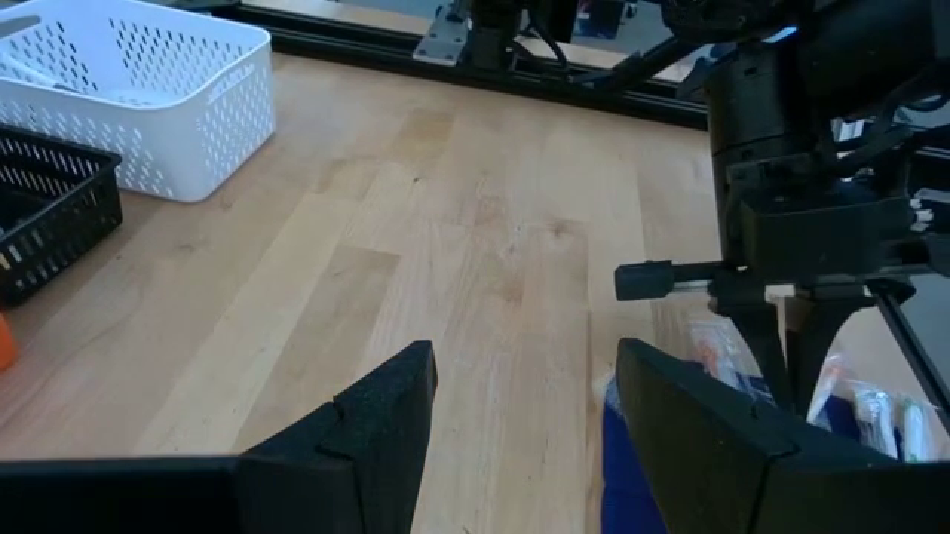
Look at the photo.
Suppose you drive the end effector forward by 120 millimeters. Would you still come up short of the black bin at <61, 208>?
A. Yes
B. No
A

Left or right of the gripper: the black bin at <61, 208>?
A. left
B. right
A

